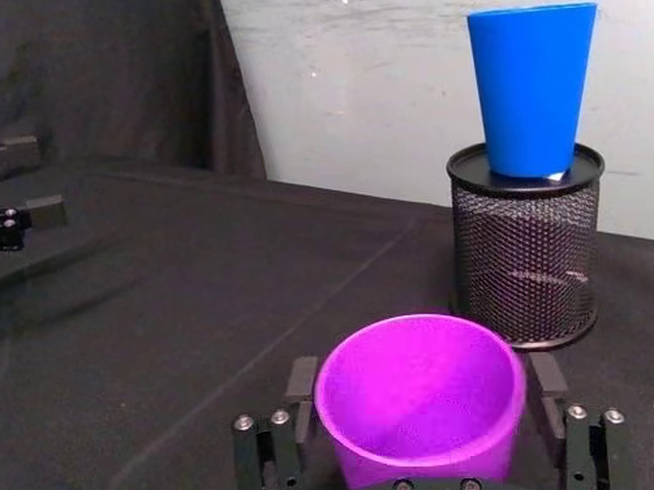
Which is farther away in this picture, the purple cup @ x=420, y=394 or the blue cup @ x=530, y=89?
Probably the blue cup.
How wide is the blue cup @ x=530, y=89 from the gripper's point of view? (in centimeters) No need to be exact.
Around 5 cm across.
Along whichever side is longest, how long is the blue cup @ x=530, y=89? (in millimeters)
Around 84 mm, longest side.
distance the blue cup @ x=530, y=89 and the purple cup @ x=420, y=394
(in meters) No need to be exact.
It's about 0.15 m.
